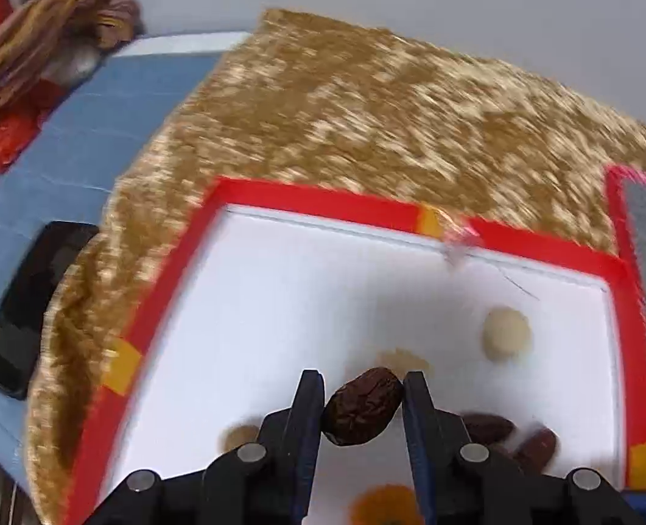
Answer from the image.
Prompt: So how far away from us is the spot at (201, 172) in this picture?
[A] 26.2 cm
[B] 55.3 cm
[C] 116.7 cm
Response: A

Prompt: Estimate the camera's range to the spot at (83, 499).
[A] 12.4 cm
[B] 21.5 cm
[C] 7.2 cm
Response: A

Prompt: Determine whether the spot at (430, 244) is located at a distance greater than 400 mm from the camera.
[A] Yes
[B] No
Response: B

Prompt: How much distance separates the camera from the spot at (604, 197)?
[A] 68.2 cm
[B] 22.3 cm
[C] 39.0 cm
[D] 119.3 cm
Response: B

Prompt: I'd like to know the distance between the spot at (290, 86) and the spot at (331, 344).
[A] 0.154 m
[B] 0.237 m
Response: B

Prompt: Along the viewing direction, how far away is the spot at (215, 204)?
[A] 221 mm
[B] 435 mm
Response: A

